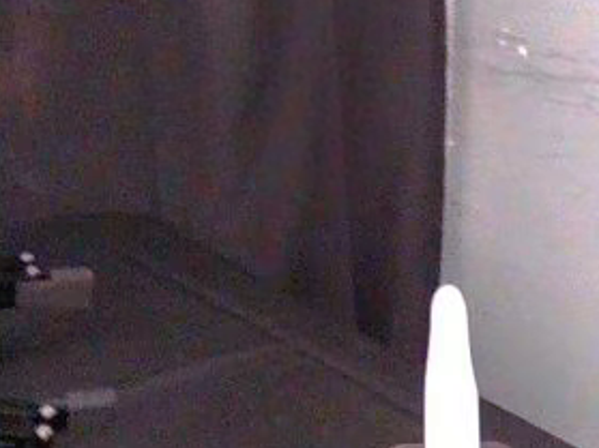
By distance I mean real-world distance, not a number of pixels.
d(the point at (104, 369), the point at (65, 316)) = 0.099 m.
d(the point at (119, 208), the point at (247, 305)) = 0.274 m.
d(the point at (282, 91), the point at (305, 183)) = 0.107 m.
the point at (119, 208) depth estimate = 0.911 m.
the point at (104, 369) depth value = 0.593 m.
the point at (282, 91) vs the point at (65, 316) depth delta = 0.229 m.
